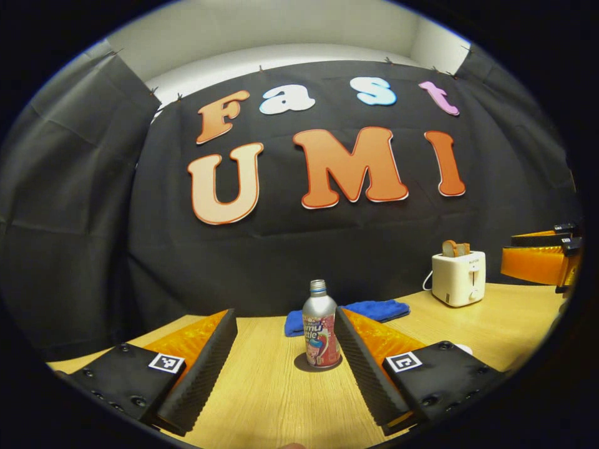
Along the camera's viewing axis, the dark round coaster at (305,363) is 11.3in out.
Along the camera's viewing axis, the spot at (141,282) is 22.8in out.
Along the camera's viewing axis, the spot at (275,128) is 25.3in out.
